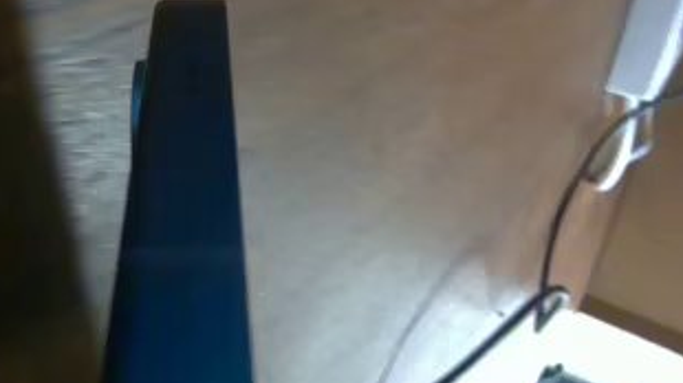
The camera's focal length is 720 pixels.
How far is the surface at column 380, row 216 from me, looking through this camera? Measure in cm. 21 cm
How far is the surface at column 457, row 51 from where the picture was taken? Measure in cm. 22 cm
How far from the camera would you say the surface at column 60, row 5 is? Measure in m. 0.09 m
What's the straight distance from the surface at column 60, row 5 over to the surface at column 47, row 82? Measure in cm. 1 cm
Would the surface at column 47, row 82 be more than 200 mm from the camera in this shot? nope
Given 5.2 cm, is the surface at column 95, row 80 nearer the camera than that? nope
